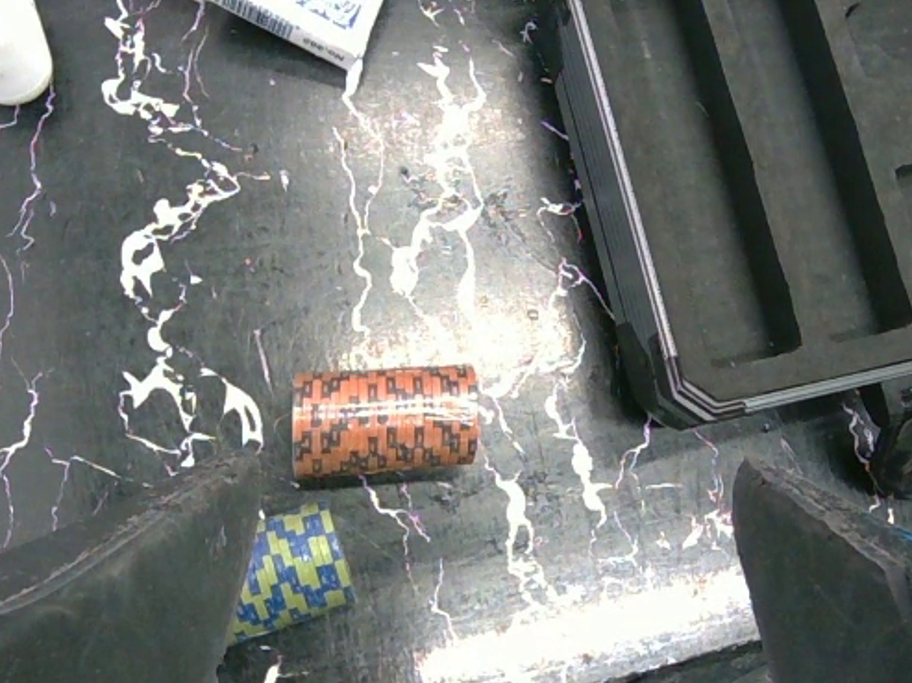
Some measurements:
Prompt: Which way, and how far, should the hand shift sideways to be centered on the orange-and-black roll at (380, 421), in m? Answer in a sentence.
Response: The left/right displacement of the orange-and-black roll at (380, 421) relative to the tool tip is 0.043 m to the left.

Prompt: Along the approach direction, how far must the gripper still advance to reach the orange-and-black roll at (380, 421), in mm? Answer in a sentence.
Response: Measured along the approach axis, the fingertips are short of the orange-and-black roll at (380, 421) by 90 mm.

